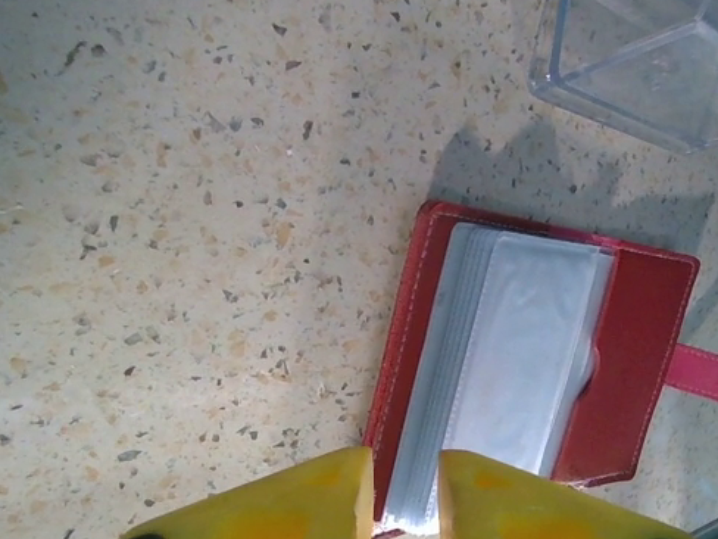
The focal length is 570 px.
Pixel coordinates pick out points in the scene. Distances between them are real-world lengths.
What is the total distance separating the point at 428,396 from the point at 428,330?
21 millimetres

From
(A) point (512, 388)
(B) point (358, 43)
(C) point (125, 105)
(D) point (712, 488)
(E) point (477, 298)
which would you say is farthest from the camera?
(D) point (712, 488)

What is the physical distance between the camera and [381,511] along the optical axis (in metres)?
0.167

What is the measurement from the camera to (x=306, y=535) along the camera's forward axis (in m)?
0.066

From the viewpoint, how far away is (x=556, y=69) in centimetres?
16.6

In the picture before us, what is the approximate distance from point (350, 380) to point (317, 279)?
0.033 meters

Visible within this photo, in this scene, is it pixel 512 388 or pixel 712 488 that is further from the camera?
pixel 712 488

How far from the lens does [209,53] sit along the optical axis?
0.380 ft

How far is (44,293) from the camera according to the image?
0.111m

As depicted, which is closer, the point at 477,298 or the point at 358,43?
the point at 358,43

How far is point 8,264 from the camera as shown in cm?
10.6

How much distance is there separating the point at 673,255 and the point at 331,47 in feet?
0.565

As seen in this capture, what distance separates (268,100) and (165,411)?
0.072 metres

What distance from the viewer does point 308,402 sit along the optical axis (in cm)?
15.2

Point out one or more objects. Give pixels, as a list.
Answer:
- clear plastic tray (664, 49)

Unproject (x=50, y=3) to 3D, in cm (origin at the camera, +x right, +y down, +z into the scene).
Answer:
(-5.2, -4.5, 10.0)

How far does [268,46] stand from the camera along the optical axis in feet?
0.399

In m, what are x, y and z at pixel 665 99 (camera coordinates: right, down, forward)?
(0.097, -0.054, 0.174)
